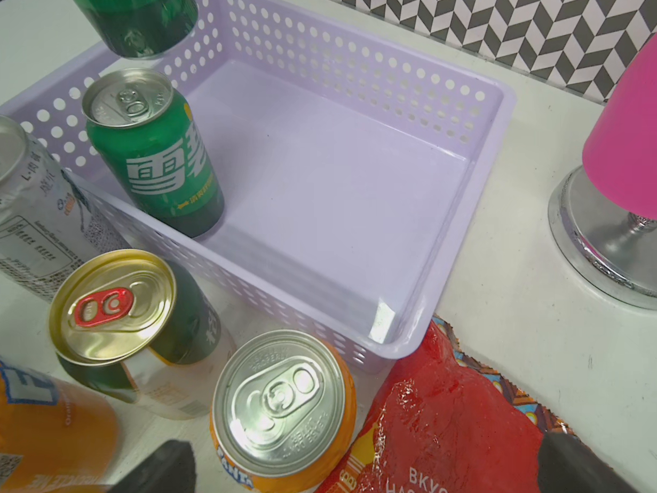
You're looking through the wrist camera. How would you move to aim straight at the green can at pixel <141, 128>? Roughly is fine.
left: 130 mm, then up: 47 mm
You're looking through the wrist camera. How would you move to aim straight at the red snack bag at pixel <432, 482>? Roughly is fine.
right: 46 mm, then down: 110 mm
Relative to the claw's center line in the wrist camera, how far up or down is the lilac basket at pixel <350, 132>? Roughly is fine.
up: 15 mm
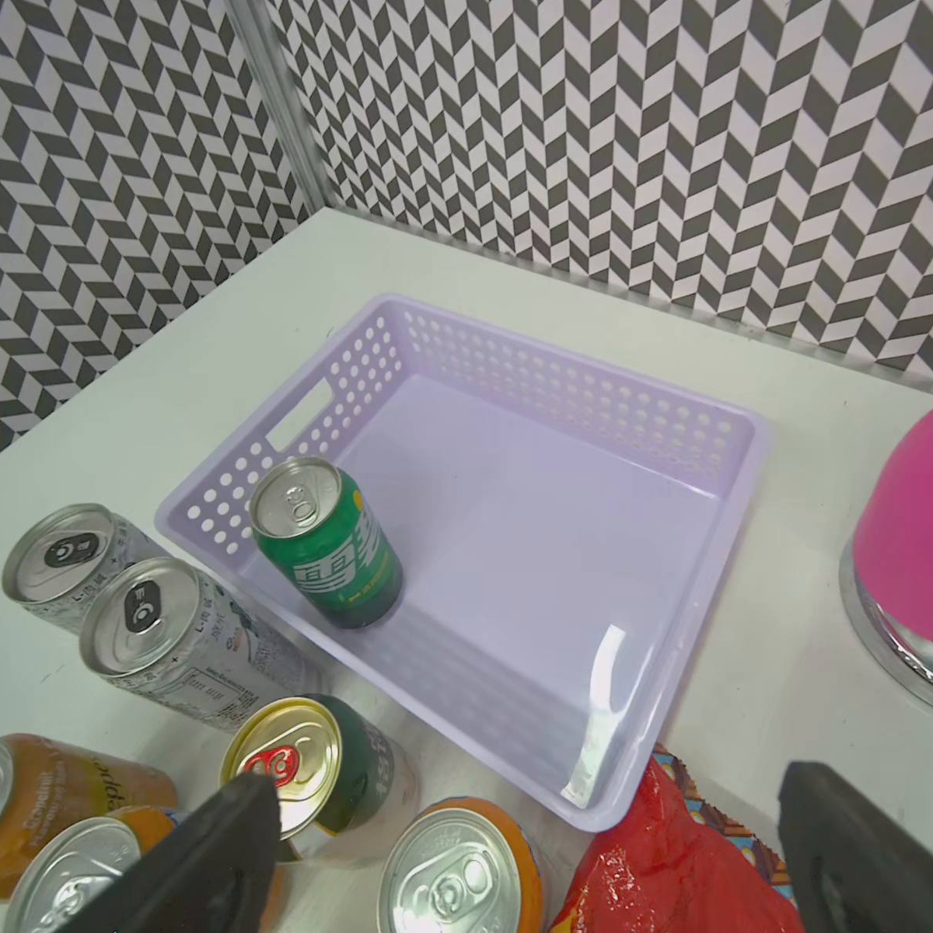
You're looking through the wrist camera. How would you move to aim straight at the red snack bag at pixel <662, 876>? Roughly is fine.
right: 76 mm, then down: 175 mm
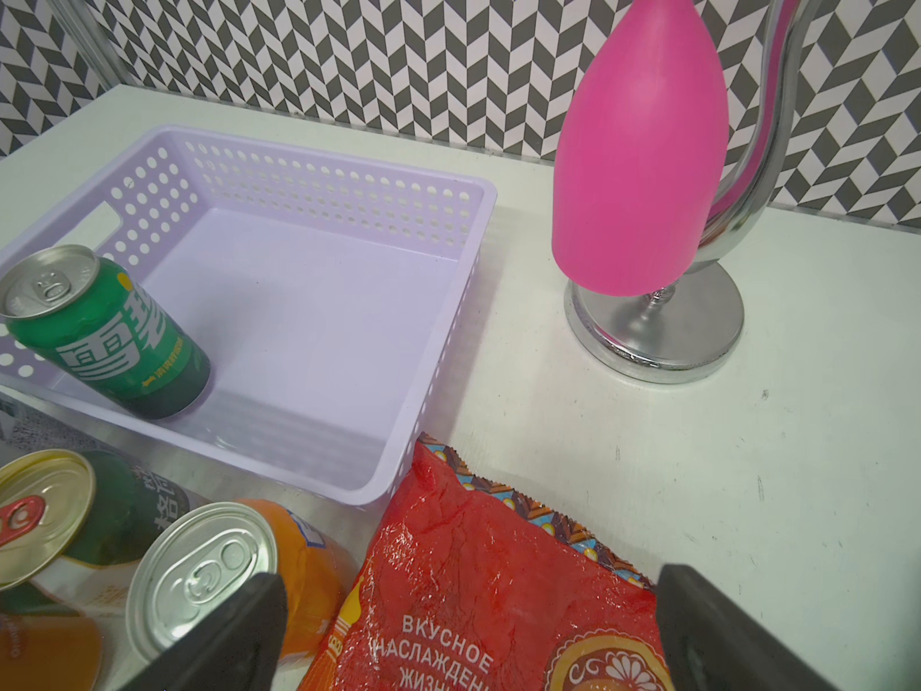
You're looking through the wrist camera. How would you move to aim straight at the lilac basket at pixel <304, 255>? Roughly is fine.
left: 140 mm, then up: 3 mm
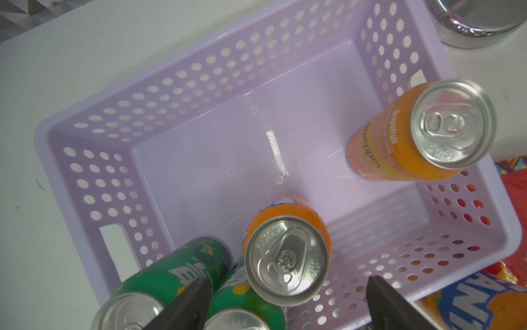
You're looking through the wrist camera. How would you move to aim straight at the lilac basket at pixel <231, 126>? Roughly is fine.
left: 58 mm, then up: 34 mm
